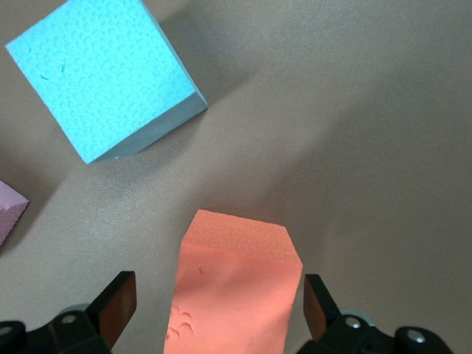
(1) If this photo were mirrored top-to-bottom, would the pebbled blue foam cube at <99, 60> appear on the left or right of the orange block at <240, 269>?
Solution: left
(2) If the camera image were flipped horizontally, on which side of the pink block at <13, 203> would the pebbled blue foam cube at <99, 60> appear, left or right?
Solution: left
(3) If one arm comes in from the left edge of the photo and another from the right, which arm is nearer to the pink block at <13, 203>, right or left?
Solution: left
